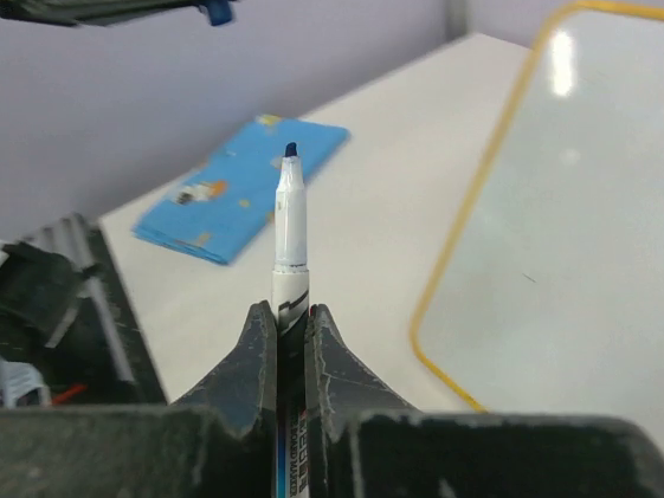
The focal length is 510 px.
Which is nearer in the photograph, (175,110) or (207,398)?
(207,398)

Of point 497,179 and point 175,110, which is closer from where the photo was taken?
point 497,179

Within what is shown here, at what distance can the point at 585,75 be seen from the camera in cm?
32.5

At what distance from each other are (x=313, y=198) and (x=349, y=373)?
56.9 centimetres

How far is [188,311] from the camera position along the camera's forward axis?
55.7cm

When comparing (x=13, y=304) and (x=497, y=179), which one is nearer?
(x=497, y=179)

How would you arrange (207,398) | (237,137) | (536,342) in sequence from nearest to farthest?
(207,398) → (536,342) → (237,137)

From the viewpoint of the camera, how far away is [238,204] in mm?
659

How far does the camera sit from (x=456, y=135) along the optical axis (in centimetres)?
68.8

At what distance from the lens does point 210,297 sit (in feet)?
1.856

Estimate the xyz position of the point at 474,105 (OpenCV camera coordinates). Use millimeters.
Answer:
(198, -201, 732)

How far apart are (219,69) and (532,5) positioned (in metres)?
0.479

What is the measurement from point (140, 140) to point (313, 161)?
0.882ft

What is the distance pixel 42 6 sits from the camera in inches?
7.74

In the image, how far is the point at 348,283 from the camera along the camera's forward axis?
0.536 metres

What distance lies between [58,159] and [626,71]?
2.240 feet

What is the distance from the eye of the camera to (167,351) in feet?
1.713

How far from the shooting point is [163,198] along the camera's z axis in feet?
2.334

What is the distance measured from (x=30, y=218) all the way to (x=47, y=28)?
0.882ft

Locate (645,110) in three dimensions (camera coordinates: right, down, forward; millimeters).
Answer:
(177, -79, 301)

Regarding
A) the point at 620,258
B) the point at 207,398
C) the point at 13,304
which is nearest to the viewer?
the point at 207,398

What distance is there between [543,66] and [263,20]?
1.717 feet

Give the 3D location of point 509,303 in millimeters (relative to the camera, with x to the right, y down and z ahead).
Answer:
(123, 38, 364)
